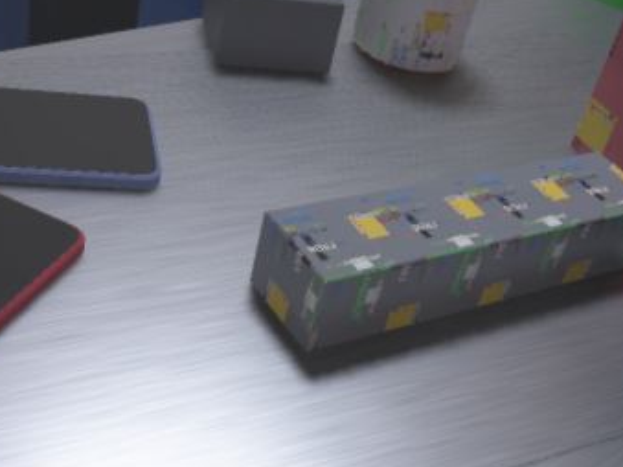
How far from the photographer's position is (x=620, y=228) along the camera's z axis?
19.61 inches

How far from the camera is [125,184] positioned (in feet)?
1.601

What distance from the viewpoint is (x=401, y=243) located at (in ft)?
1.430

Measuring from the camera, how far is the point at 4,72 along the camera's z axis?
550mm

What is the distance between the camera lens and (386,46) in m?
0.633

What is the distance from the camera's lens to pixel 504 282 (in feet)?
1.552
